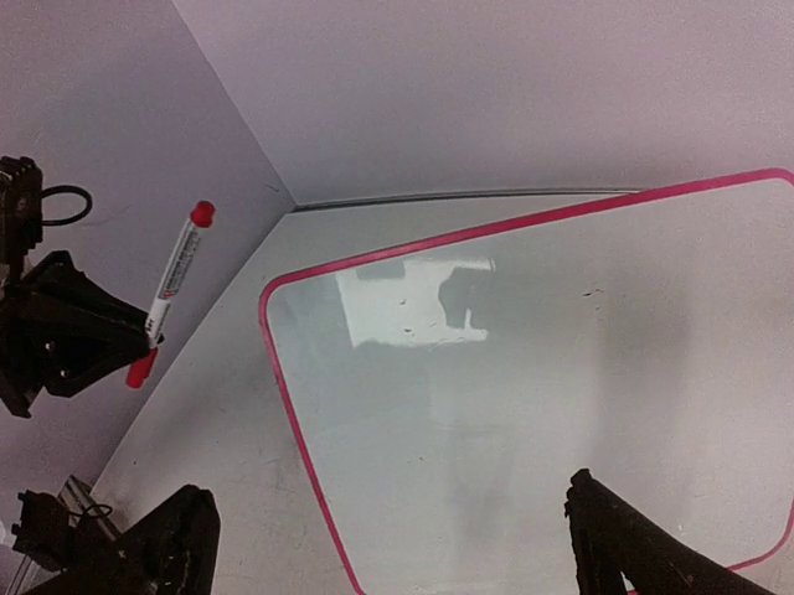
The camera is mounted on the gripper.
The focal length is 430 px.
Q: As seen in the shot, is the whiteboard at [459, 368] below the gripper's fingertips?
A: no
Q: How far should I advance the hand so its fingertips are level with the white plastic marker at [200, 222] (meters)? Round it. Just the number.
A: 0.11
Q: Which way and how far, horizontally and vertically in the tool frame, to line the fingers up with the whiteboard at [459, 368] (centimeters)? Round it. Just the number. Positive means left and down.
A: -4, +5
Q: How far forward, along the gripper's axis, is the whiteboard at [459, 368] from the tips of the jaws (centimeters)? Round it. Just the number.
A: 13
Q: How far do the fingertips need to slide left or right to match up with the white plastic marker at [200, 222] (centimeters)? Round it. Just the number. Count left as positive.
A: +8
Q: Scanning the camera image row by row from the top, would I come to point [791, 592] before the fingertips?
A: no
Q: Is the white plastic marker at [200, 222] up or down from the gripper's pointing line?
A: up
